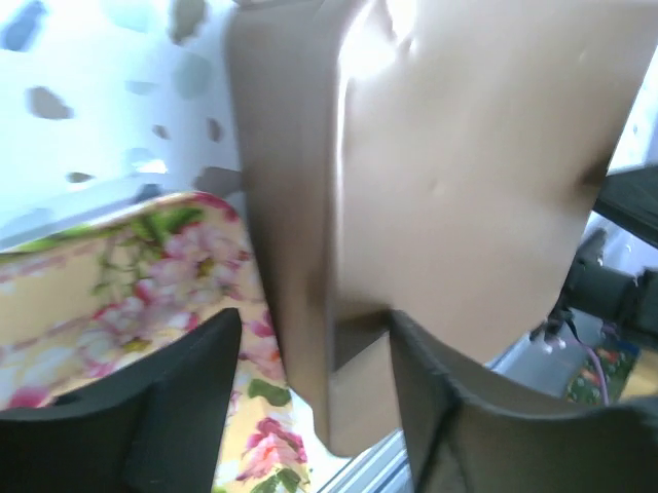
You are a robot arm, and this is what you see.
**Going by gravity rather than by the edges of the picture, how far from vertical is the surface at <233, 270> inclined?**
33°

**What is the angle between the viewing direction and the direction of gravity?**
46°

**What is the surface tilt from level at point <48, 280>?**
5°

